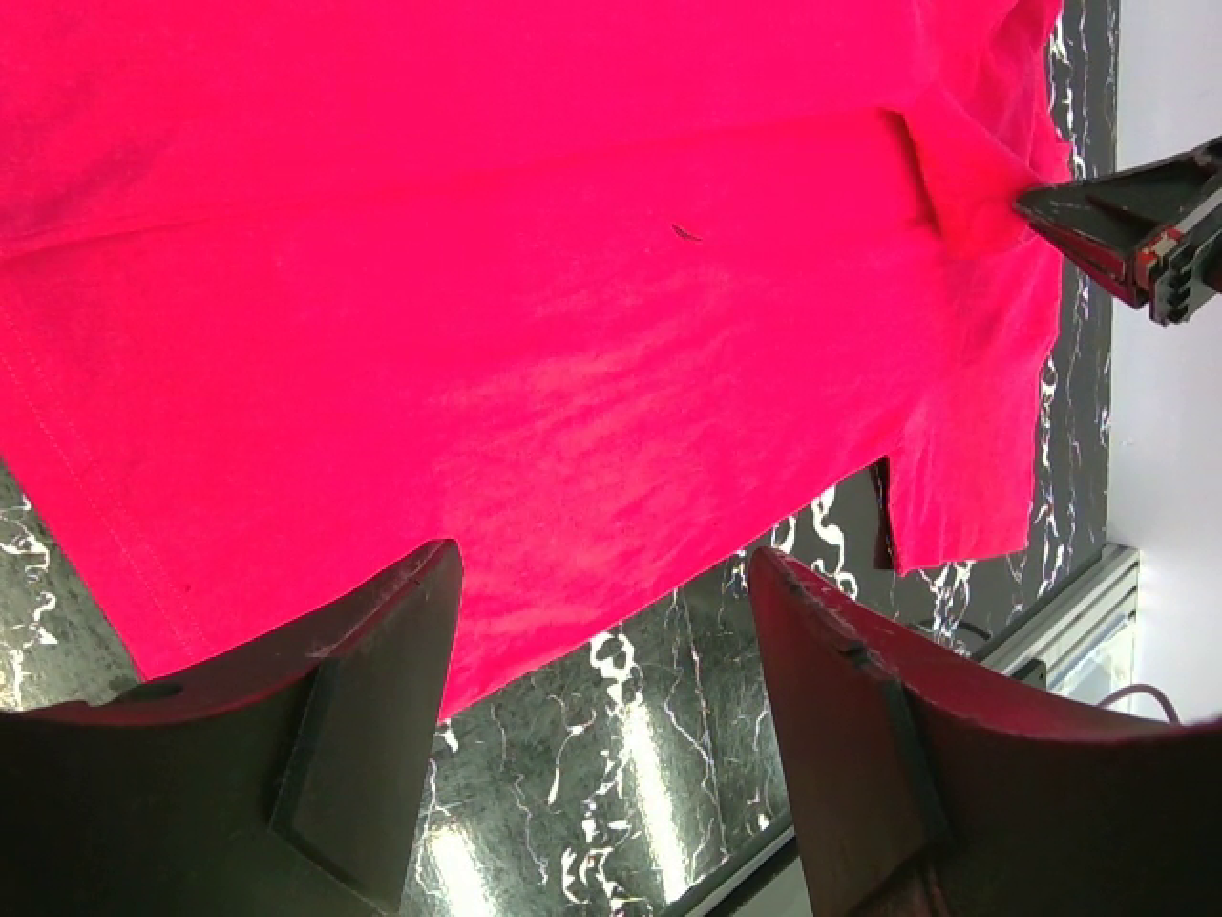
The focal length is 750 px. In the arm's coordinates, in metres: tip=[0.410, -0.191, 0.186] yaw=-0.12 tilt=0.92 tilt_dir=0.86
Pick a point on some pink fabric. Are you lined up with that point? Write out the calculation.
Pink fabric: at (562, 287)
Spot straight below the gripper: (346, 461)
Gap right in the picture ≈ 0.095 m
Gap up in the picture ≈ 0.071 m
Picture right, in the arm's axes = (cos(yaw), sin(yaw)) = (cos(-0.12), sin(-0.12)) = (0.993, -0.120)
Picture up, in the arm's axes = (-sin(yaw), cos(yaw)) = (0.120, 0.993)
Move = gap right × picture right + gap up × picture up = 0.095 × (0.993, -0.120) + 0.071 × (0.120, 0.993) = (0.103, 0.059) m
Target = tip + move = (0.410, -0.191) + (0.103, 0.059) = (0.513, -0.132) m
Distance to move = √(0.103² + 0.059²) = 0.119 m
Lined up (within 0.02 m)? 0.119 ≥ 0.02, so no
